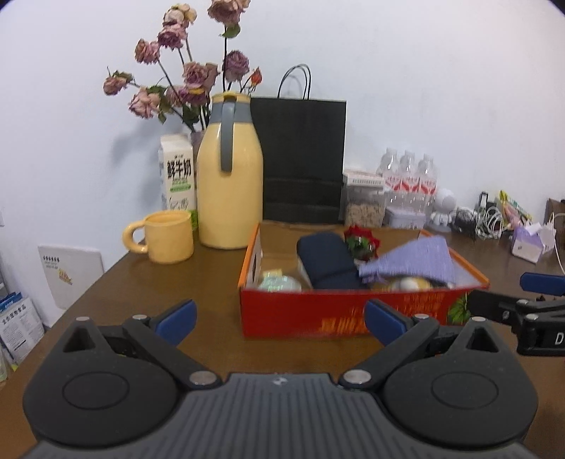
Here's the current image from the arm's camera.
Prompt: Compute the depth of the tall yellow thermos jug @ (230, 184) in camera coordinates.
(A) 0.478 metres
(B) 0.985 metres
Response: A

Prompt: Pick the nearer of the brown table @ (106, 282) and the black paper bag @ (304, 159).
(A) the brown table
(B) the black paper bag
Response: A

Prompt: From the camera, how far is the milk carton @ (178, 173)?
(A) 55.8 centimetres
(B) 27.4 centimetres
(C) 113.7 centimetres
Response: A

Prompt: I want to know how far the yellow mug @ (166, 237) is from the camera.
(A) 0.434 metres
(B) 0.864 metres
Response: A

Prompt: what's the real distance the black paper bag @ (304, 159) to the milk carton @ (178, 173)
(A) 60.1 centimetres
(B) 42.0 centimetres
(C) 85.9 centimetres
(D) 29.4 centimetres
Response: D

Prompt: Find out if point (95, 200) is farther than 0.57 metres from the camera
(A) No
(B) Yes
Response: B

